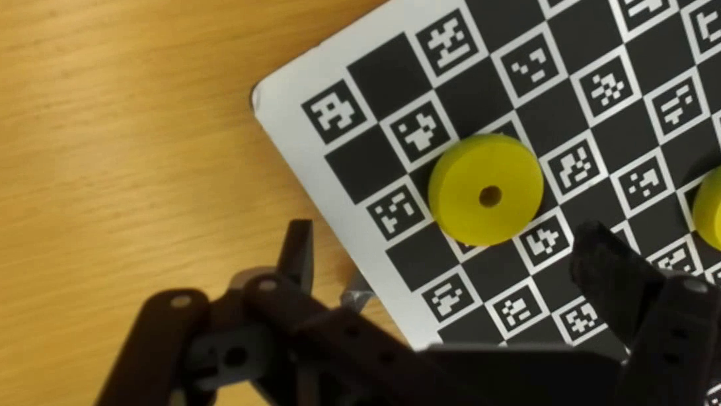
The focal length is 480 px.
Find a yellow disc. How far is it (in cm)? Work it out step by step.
Pixel: (487, 185)
Edges: (436, 220), (535, 158)
Apparent size = √((535 - 436)² + (220 - 158)²) = 117 px
Real size ≈ 3.6 cm
Depth = focal length · real size / apparent size = 480 · 3.6 / 117 = 14.8 cm
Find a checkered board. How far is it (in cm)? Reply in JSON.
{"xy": [581, 43], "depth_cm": 15.2}
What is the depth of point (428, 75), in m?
0.148
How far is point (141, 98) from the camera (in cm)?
16.1
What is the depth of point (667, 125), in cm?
16.5
